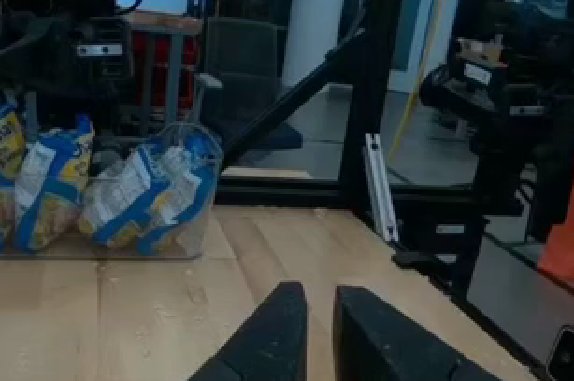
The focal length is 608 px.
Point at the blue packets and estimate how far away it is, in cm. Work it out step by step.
Pixel: (51, 189)
Opposite edges: (33, 251), (64, 130)
Size in pixels = sqrt((64 - 33)**2 + (251 - 130)**2) = 125 px
Real size ~ 12.0 cm
Distance = focal length * real size / size in pixels = 608 * 12.0 / 125 = 58.4 cm
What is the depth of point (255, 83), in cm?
357.1
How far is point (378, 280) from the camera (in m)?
0.63
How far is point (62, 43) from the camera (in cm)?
52.5
